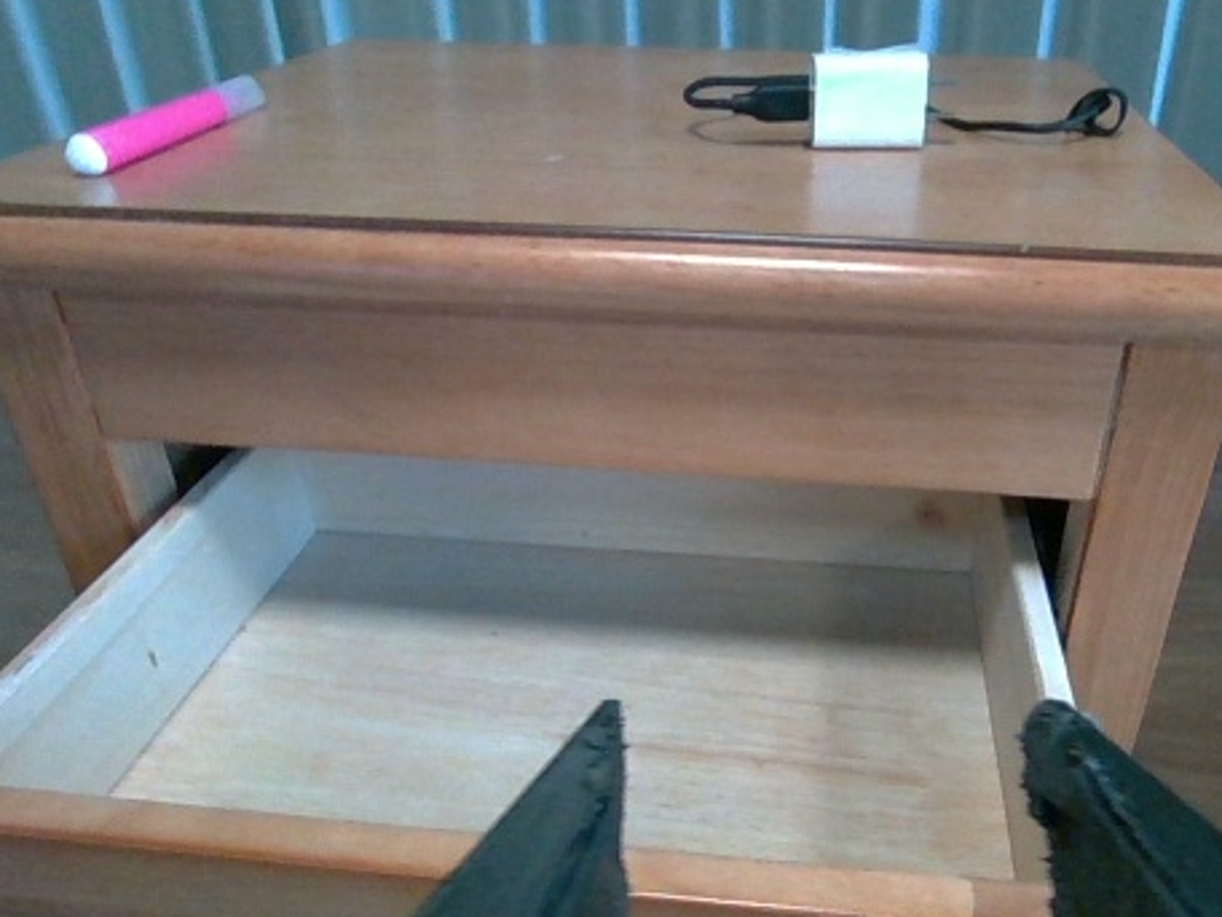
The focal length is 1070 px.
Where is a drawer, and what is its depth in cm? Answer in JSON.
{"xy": [178, 821], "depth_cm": 25.9}
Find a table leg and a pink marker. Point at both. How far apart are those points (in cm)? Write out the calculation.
Table leg: pixel (1180, 387), depth ≈ 36.0 cm
Pink marker: pixel (100, 151), depth ≈ 40.3 cm
Gap across the image ≈ 40.3 cm
Depth gap = 40.3 - 36.0 = 4.3 cm
Straight-line distance = sqrt(gap across the image^2 + depth gap^2) = sqrt(40.3^2 + 4.3^2) = 40.5 cm
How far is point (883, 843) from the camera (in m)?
0.387
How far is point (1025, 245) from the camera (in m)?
0.342
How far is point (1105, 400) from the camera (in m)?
0.363
